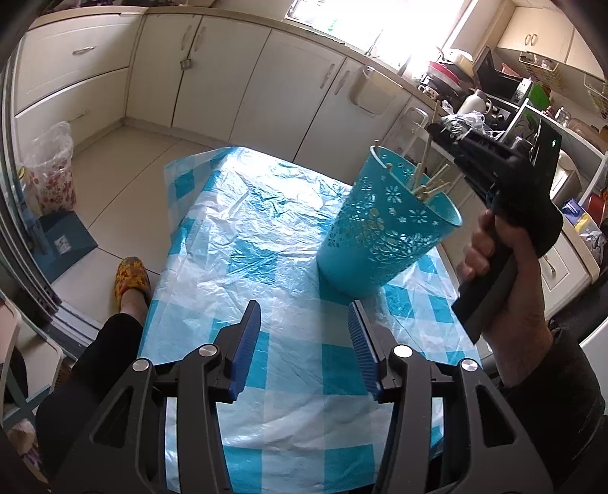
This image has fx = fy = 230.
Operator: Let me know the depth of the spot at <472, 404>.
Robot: 4.4 cm.
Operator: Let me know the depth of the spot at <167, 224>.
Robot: 74.8 cm.
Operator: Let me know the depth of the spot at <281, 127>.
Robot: 107.5 cm.
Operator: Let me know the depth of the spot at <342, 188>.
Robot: 47.8 cm.
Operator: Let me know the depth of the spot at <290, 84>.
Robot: 91.0 cm.
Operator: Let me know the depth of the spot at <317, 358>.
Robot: 21.4 cm.
